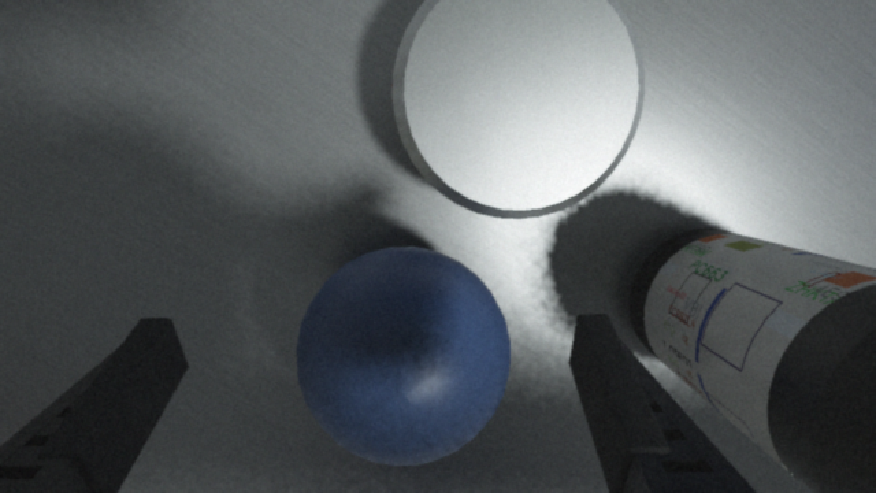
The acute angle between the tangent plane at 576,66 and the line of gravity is 90°.
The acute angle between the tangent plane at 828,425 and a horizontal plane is 58°.
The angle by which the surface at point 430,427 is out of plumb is 69°.
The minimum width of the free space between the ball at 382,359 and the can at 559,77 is 1.7 centimeters.
